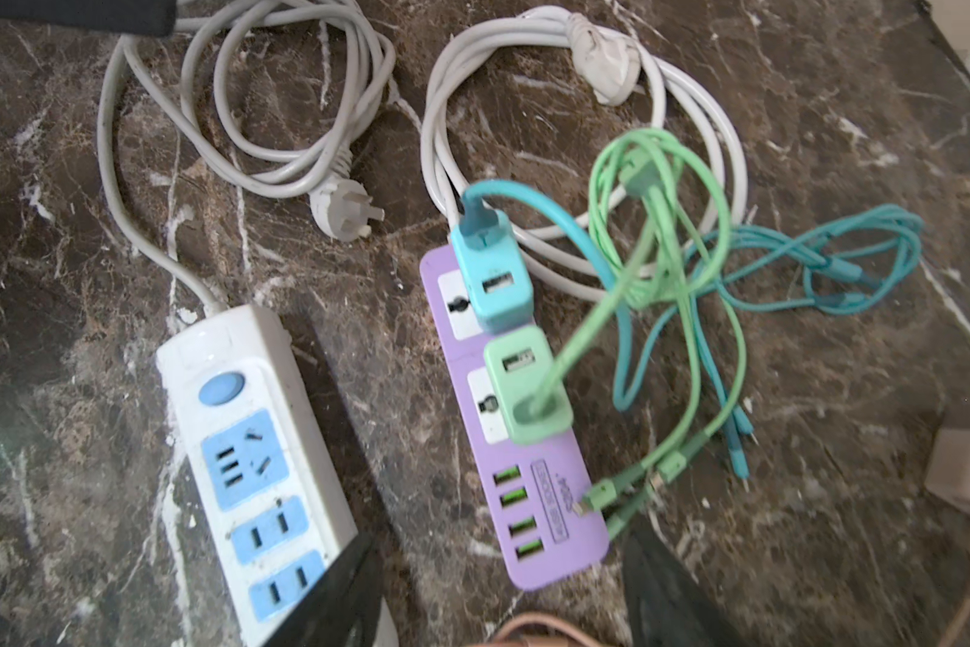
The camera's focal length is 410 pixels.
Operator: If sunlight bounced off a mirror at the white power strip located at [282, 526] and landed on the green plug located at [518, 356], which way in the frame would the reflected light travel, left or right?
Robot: right
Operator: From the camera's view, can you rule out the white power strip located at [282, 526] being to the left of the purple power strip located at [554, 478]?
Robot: no
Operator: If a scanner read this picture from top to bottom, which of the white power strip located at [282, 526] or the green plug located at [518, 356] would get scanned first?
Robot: the green plug
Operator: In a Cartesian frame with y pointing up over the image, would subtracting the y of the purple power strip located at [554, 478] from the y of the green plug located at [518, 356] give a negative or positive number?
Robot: positive
